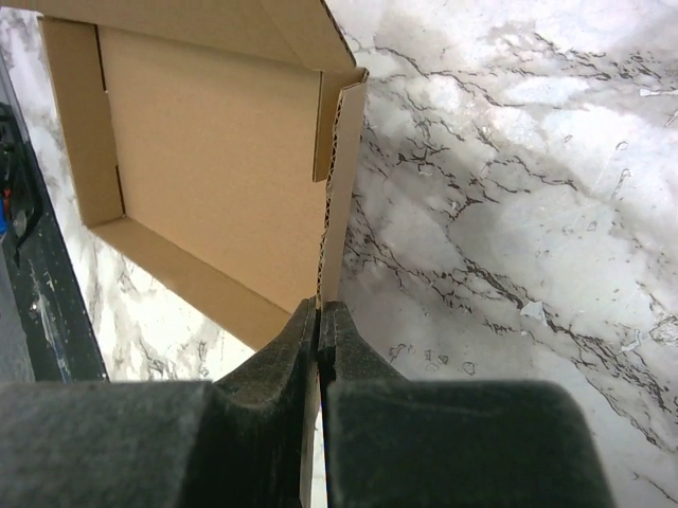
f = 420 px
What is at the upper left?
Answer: It is an open cardboard box.
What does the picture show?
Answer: A dark two-fingered gripper is at the edge of an open brown cardboard box on a white marble-patterned surface with dark veins.
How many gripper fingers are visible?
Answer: There are two gripper fingers.
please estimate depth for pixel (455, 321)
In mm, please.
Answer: ~186 millimetres.
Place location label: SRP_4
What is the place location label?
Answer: The place location label is SRP_4.
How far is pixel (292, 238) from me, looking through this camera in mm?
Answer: ~209 millimetres.
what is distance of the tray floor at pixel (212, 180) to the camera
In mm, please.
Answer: ~231 millimetres.
